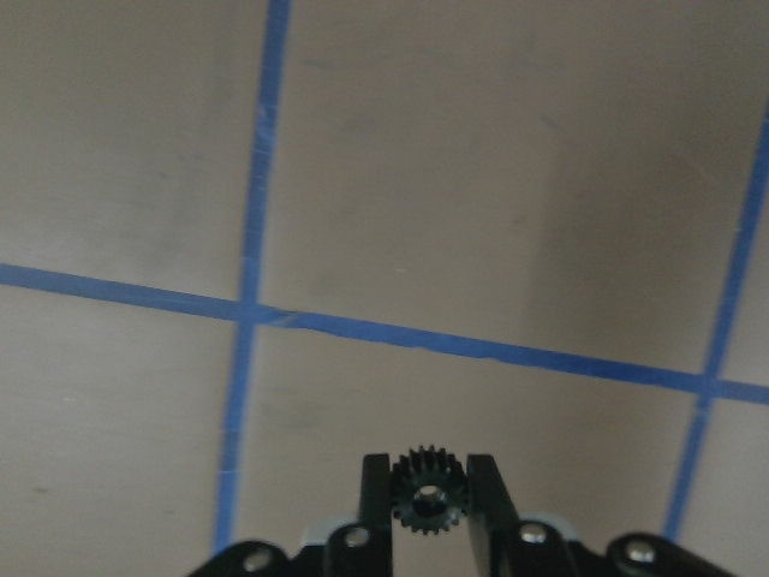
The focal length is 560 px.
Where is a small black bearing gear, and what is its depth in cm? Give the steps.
Pixel: (428, 481)
Endpoints: (428, 448), (428, 531)
Span in pixels = 531 - 448 = 83 px
Physical span: about 2.2 cm
Depth = focal length * physical span / span in pixels = 560 * 2.2 / 83 = 14.8 cm
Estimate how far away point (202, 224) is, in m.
0.26
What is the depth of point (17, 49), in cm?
24.6
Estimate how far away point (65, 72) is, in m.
0.25
